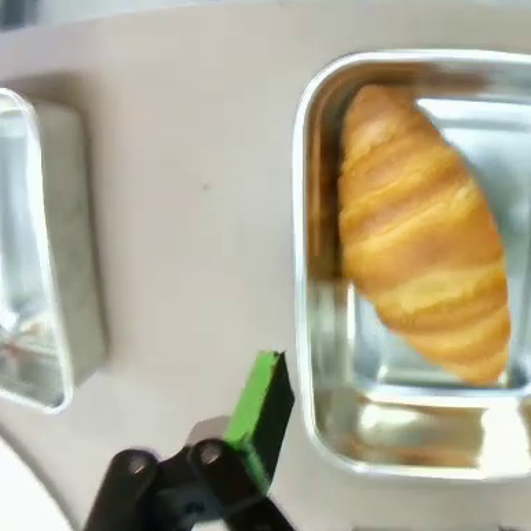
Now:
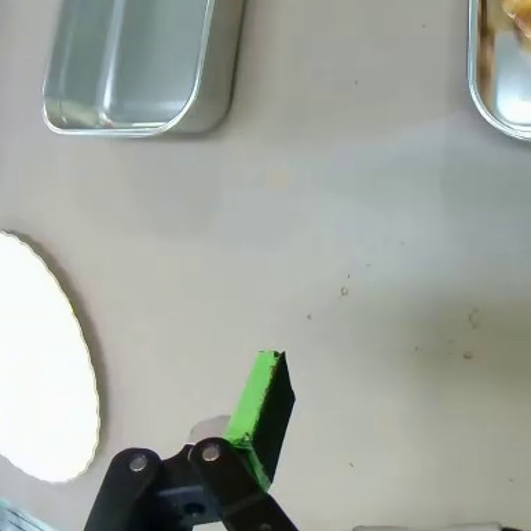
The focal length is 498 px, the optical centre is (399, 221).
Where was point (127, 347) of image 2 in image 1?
[82, 502]
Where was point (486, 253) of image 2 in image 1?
[358, 484]
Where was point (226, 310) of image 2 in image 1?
hidden
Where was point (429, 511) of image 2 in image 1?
out of view
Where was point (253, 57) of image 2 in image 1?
[116, 299]
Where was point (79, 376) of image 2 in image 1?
[51, 518]
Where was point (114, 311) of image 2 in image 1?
[65, 477]
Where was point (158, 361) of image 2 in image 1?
hidden
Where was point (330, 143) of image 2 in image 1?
[204, 391]
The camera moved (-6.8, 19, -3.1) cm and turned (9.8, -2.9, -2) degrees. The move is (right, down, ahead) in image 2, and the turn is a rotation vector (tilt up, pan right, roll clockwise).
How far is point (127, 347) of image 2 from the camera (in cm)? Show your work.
Match in image 1: (82, 502)
Lens distortion: too large to triangulate
Estimated depth: about 31.3 cm
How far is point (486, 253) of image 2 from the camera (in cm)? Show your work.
Match in image 1: (358, 484)
Lens distortion: too large to triangulate
Estimated depth: about 28.0 cm
